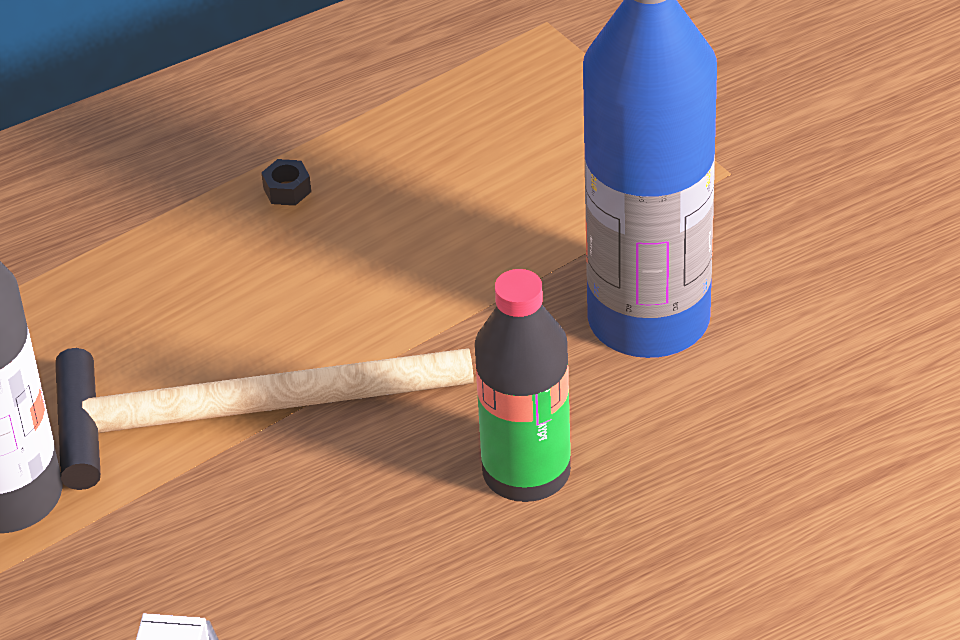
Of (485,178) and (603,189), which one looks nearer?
(603,189)

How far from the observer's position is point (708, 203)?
1873 millimetres

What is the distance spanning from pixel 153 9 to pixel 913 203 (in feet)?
2.626

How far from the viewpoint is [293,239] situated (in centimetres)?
204.5

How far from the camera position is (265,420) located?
1.918 meters

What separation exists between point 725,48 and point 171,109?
438 millimetres

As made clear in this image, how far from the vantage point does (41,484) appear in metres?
1.844

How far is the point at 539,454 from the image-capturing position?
182.5cm

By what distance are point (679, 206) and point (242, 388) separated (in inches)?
12.88

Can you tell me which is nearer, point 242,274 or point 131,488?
point 131,488

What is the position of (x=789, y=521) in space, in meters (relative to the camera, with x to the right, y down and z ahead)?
(0.206, 0.134, 1.836)

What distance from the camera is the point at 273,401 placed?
6.261ft

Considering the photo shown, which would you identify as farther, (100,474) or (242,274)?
(242,274)

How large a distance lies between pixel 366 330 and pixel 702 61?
34.1 cm

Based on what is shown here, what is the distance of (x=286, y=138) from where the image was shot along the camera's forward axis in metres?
2.125

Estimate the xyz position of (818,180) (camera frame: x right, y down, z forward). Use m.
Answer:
(0.253, -0.104, 2.067)

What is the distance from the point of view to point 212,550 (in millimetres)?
1838
